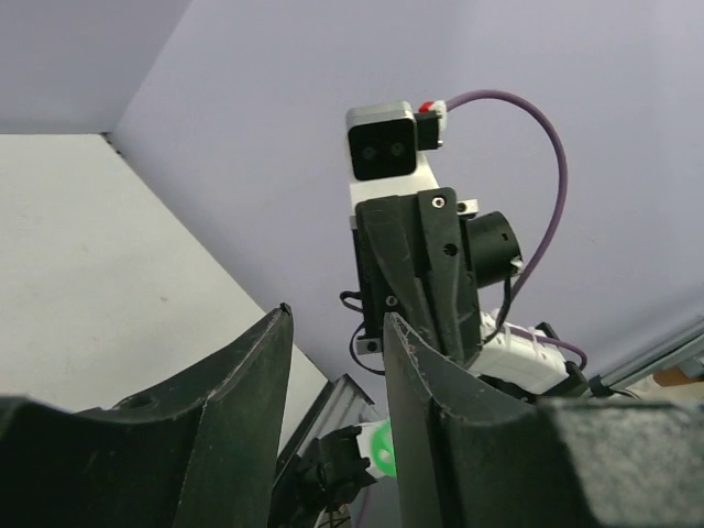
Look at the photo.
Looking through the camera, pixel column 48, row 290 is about 59.0 cm away.
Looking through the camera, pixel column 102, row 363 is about 57.9 cm away.
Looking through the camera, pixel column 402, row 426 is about 8.9 cm away.
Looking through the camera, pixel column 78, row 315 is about 59.7 cm away.
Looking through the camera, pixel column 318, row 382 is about 87.3 cm away.
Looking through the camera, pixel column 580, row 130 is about 67.9 cm away.
